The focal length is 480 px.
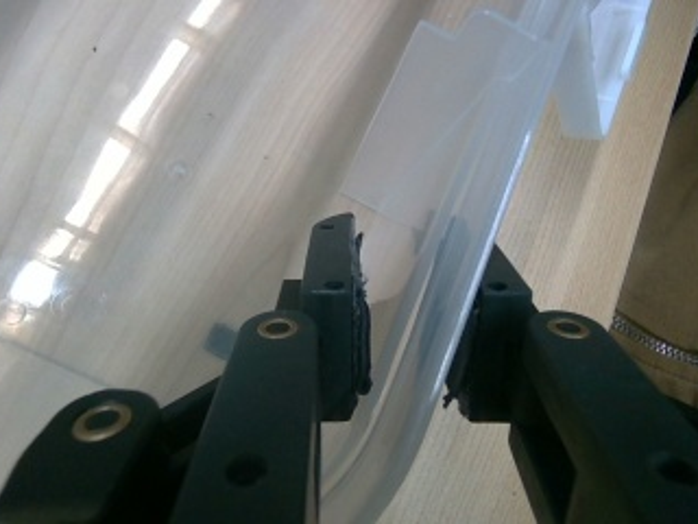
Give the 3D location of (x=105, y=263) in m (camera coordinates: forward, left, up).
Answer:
(0.155, 0.079, 0.000)

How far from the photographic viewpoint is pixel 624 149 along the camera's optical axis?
0.198 m

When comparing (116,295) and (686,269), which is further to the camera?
(686,269)

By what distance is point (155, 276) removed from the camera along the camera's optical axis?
0.157 metres

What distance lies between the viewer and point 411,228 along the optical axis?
174mm

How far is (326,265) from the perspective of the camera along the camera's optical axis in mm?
92

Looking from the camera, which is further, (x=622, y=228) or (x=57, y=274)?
(x=622, y=228)

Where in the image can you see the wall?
(465, 252)

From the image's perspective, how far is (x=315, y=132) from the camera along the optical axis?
17.5 cm

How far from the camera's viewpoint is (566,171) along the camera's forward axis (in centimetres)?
19.1

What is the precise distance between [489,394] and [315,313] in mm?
35

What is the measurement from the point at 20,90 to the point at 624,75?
194 mm

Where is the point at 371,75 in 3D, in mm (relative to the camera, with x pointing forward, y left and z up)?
(183, -9, 72)

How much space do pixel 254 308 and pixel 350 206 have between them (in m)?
0.050

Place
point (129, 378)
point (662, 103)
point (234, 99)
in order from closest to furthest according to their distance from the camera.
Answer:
1. point (129, 378)
2. point (234, 99)
3. point (662, 103)

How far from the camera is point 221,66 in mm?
174

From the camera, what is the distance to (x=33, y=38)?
16.4 centimetres

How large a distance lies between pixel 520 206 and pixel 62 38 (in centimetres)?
17.7
